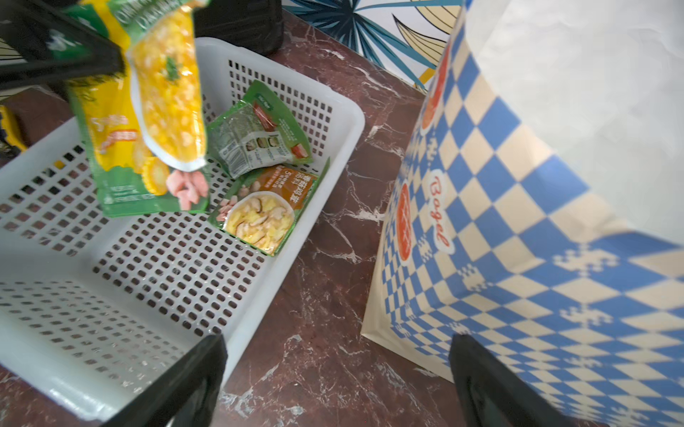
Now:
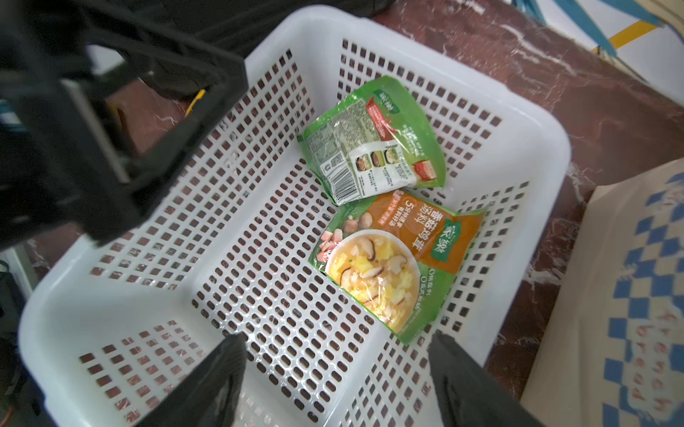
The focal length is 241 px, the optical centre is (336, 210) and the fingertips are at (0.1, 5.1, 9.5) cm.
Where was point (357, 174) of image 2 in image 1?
[247, 153]
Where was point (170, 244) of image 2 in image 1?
[72, 207]
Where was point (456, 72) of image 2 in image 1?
[303, 80]
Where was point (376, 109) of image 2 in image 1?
[260, 110]
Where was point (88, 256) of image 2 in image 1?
out of view
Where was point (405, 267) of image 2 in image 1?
[285, 214]
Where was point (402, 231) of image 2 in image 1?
[282, 190]
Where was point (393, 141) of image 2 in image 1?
[275, 132]
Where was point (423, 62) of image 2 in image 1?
[282, 74]
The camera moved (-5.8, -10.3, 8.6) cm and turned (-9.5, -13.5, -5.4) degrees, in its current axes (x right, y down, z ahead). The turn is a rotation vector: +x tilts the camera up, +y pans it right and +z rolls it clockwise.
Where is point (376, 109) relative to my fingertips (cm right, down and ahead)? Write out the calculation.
Same point in image 1: (260, 110)
Lens distortion: small
Corrected for the turn = (260, 110) rotated by (9.5, 13.5, 5.4) degrees = (327, 60)
Parallax in x = 327 - 376 = -49 px
Pixels from centre = 327 - 336 = -9 px
Depth = (focal length · move right - pixels from centre · move ahead) / parallax = (241 · (-5.8) - (-9) · 8.6) / (-49) = (-1397.8 - (-77.4)) / (-49) = -1320.4 / (-49) = 26.9 cm
Right of the camera ≈ 4.5 cm
Down from the camera ≈ -10.5 cm
Offset = (right, down, depth) - fingertips = (4.5, -10.5, 26.9) - (0.1, 5.1, 9.5) = (4.4, -15.6, 17.4) cm
Between the fingers? no
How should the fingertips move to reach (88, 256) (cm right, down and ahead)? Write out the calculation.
Same point in image 1: out of view, so can't triangulate
Estimated depth ≈ 17.8 cm
Right of the camera ≈ -18.4 cm
Down from the camera ≈ 3.2 cm
Offset = (right, down, depth) - fingertips = (-18.4, 3.2, 17.8) - (0.1, 5.1, 9.5) = (-18.5, -1.9, 8.3) cm
Between the fingers? no
